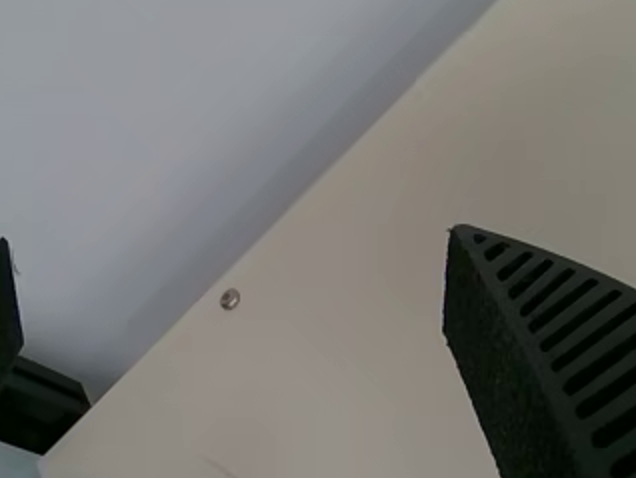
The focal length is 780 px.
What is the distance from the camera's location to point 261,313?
45.9 cm

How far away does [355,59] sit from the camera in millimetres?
499

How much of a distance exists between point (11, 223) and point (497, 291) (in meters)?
0.385

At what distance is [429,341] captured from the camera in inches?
15.73

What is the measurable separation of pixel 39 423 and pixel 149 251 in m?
0.128

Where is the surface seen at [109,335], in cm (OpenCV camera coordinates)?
(-14.0, 6.4, 51.5)

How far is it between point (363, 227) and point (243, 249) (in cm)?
11.2

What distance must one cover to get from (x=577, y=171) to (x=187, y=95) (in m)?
0.220

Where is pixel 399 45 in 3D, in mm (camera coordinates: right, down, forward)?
(52, -126, 509)

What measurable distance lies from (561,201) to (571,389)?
0.320 m

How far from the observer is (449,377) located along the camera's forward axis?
15.19 inches

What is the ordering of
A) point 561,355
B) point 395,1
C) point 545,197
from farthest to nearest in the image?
point 395,1, point 545,197, point 561,355

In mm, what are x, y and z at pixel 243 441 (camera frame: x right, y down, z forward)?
(-41, 111, 426)

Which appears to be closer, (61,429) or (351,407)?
(351,407)

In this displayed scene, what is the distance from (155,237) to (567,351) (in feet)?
1.374

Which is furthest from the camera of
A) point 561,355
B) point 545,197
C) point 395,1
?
point 395,1

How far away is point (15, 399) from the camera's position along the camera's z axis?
1.525 ft

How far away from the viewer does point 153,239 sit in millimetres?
494

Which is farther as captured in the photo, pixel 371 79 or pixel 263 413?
pixel 371 79

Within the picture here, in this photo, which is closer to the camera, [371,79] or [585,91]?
[585,91]

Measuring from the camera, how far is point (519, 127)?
431mm

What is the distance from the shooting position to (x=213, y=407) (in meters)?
0.446

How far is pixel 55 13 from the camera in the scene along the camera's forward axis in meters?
0.395
